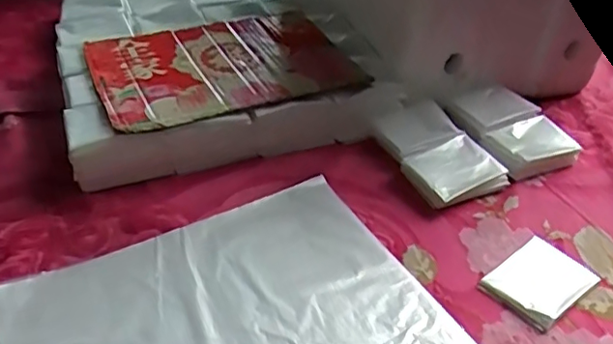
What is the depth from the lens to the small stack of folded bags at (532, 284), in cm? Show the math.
Edges: (477, 288), (601, 279)
Actual span across the line of sight ≈ 10.4 cm
Span in the image = √((601 − 477)² + (288 − 279)²) = 124 px
Focal length ≈ 560 px
Depth = focal length × actual span / span in the image = 560 × 10.4 / 124 = 47.0 cm
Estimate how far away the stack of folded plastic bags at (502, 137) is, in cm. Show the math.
Edges: (438, 100), (581, 149)
Actual span across the line of sight ≈ 16.9 cm
Span in the image = √((581 − 438)² + (149 − 100)²) = 151 px
Depth = focal length × actual span / span in the image = 560 × 16.9 / 151 = 62.7 cm
